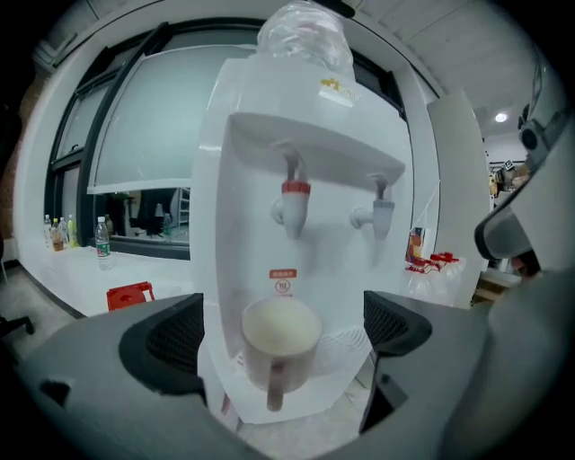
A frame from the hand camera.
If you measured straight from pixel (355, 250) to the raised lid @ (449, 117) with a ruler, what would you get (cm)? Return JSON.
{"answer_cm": null}

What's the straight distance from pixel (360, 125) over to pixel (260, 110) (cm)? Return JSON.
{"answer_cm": 11.4}

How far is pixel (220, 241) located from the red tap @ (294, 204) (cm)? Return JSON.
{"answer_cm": 7.3}

